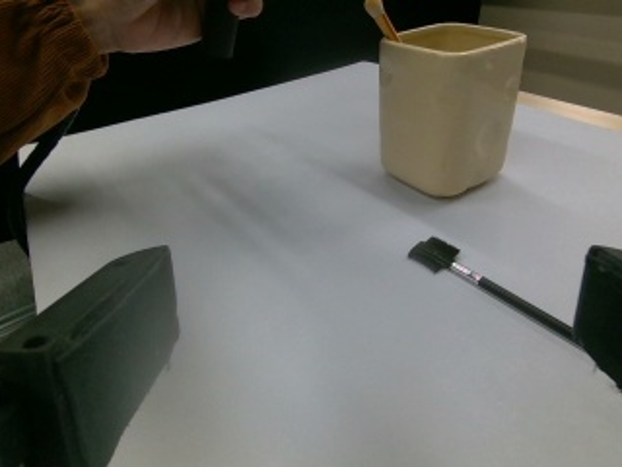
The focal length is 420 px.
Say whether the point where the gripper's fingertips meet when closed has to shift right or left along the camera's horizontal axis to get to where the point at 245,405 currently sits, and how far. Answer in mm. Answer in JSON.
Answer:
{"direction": "left", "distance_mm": 46}

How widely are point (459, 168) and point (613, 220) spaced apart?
0.364ft

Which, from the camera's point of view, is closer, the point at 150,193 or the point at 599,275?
the point at 599,275

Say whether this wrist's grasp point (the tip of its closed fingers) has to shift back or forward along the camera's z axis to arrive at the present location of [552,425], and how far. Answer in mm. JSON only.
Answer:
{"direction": "forward", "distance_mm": 60}

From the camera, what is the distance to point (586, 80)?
131.4cm

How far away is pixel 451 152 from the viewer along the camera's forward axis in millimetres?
293

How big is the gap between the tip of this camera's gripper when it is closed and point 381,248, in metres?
0.17

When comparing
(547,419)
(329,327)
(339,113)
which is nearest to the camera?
(547,419)

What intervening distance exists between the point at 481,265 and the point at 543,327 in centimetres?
5.5

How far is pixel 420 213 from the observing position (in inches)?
12.21

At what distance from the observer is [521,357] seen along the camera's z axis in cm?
20.1

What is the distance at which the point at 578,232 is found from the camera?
0.27m

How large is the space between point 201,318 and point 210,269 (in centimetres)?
4.3

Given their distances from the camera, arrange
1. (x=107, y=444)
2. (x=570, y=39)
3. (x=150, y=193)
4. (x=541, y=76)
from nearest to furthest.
(x=107, y=444) < (x=150, y=193) < (x=570, y=39) < (x=541, y=76)

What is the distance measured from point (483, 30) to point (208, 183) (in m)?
0.26

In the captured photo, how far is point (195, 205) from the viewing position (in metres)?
0.35

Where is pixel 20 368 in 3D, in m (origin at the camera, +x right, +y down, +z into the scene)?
(-0.037, 0.017, 0.056)

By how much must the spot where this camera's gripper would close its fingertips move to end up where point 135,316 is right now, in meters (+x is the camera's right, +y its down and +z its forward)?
(-0.046, 0.006, -0.037)

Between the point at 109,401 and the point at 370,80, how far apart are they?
0.58 meters

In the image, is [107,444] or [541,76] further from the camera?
[541,76]

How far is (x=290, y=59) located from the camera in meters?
0.95

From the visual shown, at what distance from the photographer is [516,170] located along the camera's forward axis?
0.35 metres

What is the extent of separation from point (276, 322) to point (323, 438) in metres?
0.07

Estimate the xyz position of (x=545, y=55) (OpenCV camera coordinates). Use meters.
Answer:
(0.800, -0.608, 1.383)

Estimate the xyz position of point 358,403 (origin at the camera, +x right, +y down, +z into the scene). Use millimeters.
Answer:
(22, 78, 192)

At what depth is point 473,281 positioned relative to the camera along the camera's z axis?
246 millimetres

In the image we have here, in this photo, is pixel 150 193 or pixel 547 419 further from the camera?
pixel 150 193
